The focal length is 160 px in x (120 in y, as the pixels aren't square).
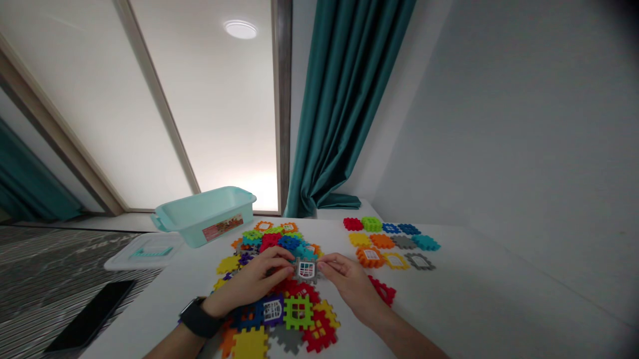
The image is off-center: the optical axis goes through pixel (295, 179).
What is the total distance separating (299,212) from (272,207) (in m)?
0.459

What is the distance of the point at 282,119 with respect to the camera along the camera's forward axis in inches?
36.38

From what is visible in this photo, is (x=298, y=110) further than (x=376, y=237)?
Yes

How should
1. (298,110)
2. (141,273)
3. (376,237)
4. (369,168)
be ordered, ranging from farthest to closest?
(369,168)
(298,110)
(141,273)
(376,237)

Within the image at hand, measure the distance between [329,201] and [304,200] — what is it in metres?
0.186

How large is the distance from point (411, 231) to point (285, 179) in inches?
32.53

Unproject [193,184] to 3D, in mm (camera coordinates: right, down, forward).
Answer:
(-886, 63, 1352)

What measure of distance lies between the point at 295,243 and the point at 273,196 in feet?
3.686

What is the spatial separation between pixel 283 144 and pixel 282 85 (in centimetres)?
40.4

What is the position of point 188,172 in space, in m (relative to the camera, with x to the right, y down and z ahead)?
(-0.892, -0.066, 1.299)

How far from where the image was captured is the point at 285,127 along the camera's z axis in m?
0.950

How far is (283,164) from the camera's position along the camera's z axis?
109.6 centimetres

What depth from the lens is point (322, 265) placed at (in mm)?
291

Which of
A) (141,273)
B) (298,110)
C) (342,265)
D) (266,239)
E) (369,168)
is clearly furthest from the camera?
(369,168)

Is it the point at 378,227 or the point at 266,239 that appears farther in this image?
the point at 378,227

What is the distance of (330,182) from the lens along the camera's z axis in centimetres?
97.5

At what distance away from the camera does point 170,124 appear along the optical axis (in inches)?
40.55

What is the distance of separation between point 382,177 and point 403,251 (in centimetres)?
81.4

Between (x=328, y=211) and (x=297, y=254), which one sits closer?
(x=297, y=254)

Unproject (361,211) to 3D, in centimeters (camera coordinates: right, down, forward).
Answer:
(41.8, 27.7, 98.5)

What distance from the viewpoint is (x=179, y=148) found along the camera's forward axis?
3.827 ft

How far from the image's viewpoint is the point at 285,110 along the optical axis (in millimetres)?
893

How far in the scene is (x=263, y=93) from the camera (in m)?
1.076
